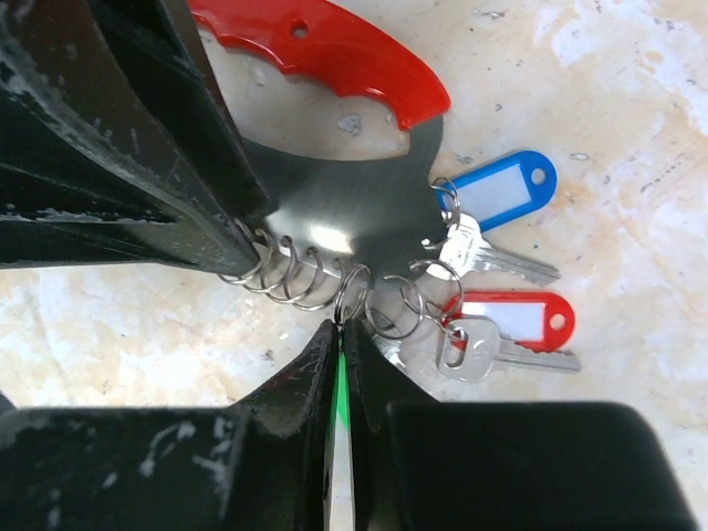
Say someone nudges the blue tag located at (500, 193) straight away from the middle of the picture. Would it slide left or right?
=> right
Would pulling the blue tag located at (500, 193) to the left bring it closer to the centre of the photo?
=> yes
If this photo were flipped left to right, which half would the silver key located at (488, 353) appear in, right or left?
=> left
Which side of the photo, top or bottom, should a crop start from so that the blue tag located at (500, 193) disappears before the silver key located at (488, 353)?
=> top
